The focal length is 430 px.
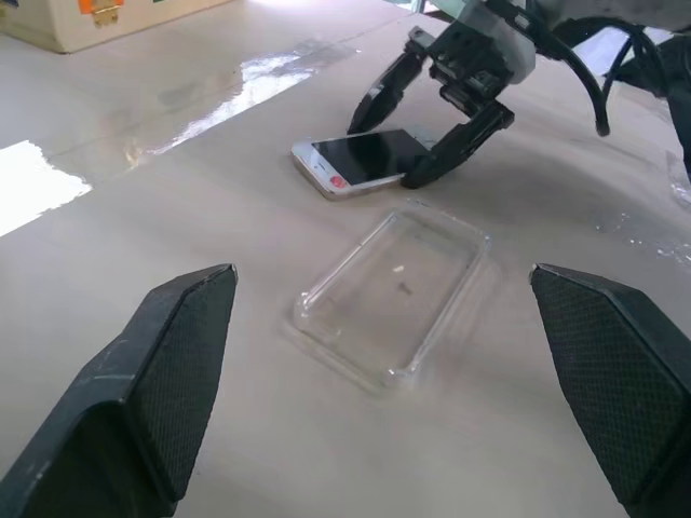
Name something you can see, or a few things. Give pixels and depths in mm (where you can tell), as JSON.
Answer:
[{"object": "case", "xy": [394, 291], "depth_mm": 205}, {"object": "phone", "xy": [363, 161]}]

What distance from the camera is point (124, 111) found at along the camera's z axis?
280mm

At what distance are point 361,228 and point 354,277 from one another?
40mm

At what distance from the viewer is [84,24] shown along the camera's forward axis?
0.33 metres

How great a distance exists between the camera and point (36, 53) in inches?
12.53

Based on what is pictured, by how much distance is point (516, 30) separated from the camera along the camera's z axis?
252 millimetres

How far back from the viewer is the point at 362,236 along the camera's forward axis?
9.13 inches

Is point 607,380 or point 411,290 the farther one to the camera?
point 411,290

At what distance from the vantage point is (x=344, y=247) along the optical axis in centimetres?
22.3

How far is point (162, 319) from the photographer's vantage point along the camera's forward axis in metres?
0.07

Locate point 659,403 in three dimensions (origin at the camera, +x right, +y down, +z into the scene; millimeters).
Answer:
(45, 21, 60)

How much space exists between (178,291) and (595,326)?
74 mm

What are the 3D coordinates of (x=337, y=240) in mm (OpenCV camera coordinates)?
(-5, -10, 226)

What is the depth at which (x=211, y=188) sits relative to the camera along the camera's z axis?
237 millimetres

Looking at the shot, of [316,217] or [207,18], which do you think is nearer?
[316,217]

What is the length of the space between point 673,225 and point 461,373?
0.778 feet

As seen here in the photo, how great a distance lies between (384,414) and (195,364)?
0.333ft

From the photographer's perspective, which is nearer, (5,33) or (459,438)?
(459,438)
